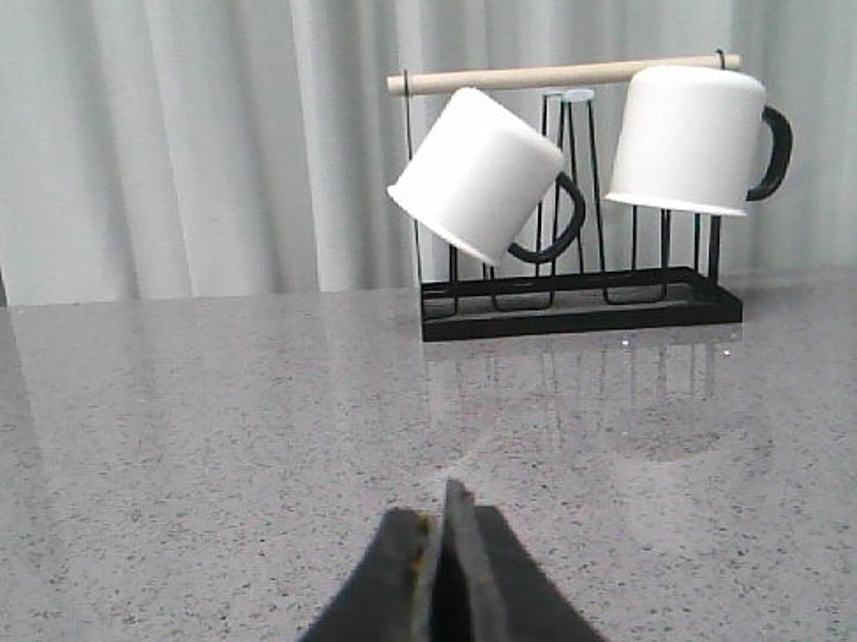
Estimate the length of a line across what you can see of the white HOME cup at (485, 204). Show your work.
True size ≈ 8.4 cm
Edges: (456, 246), (537, 133)
Apparent size = √((537 - 456)² + (246 - 133)²) = 139 px
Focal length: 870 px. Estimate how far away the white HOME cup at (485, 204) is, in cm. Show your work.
Distance = focal length · true size / apparent size = 870 · 8.4 / 139 = 52.6 cm
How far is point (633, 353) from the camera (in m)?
0.555
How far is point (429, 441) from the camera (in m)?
0.436
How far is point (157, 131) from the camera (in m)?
0.720
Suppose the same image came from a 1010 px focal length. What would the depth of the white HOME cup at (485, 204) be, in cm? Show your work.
Distance = focal length · true size / apparent size = 1010 · 8.4 / 139 = 61.0 cm
